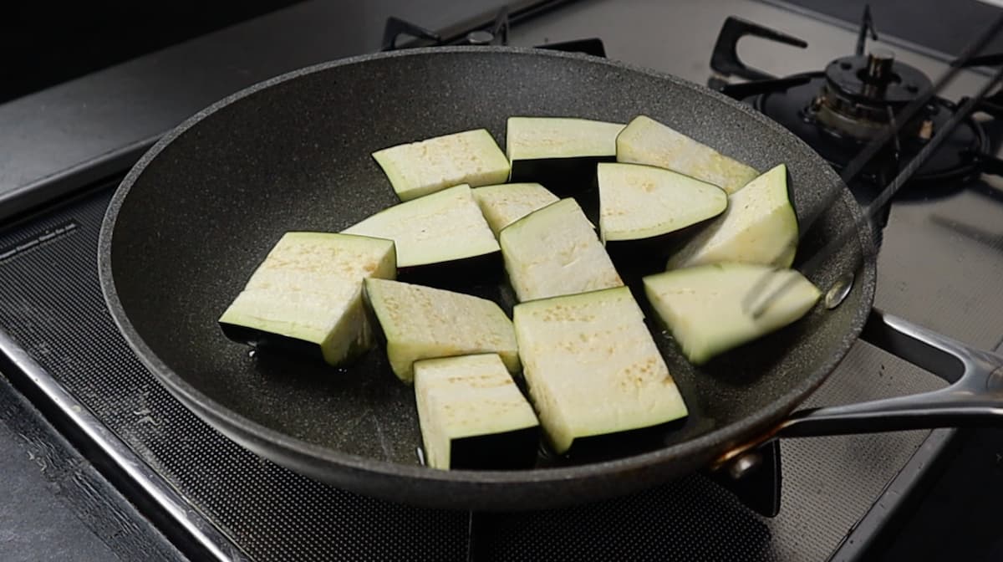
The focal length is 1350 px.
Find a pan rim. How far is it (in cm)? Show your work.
Pixel: (428, 473)
Endpoints: (104, 287), (856, 335)
Apparent size = sqrt((856 - 104)^2 + (335 - 287)^2) = 754 px
Actual size: about 27.3 cm
Depth = focal length * actual size / apparent size = 1350 * 27.3 / 754 = 48.9 cm
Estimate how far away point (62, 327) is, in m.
0.638
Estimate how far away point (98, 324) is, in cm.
64.2
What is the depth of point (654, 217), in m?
0.622
